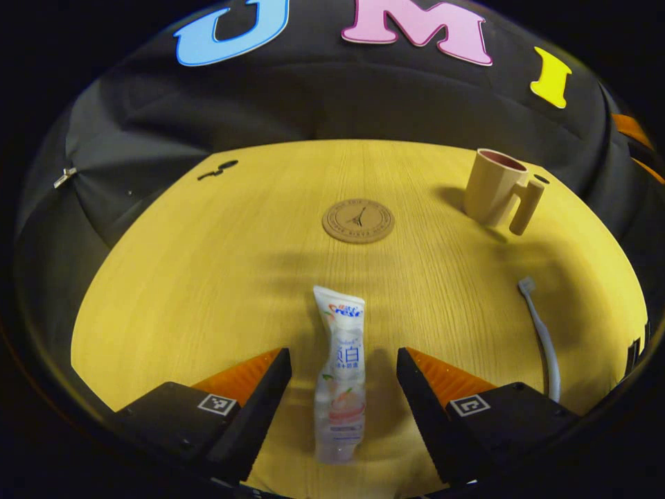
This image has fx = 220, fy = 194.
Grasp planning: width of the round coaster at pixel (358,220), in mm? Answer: 90 millimeters
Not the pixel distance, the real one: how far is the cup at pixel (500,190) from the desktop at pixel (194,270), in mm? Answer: 400 millimeters
